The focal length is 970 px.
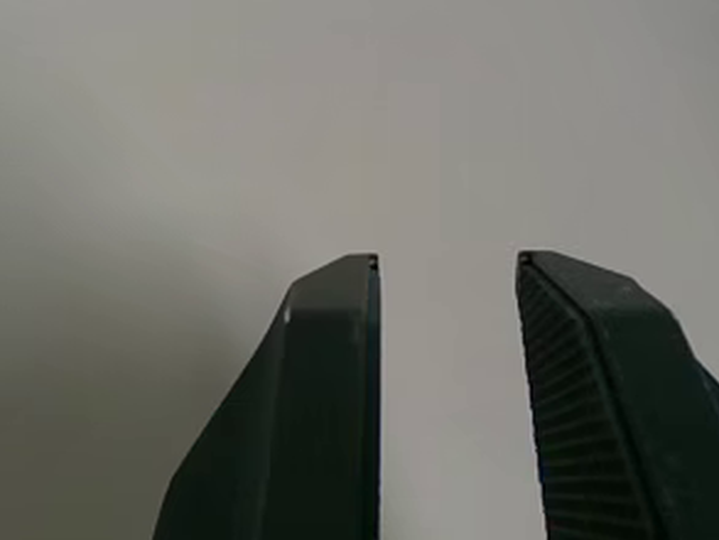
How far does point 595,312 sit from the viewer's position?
7.7 cm

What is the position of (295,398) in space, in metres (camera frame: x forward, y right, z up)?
(0.070, -0.005, -0.009)

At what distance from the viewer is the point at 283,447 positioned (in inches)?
2.63

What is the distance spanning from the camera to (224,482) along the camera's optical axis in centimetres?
6.7

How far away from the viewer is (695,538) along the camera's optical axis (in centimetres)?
6.2

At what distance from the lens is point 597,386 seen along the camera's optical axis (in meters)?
0.072

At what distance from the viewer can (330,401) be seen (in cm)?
6.9

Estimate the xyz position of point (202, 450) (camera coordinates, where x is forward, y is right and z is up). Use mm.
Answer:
(70, -11, -13)

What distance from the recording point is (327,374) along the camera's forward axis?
2.81 inches

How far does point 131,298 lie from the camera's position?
0.449 feet

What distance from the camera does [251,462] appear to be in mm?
67
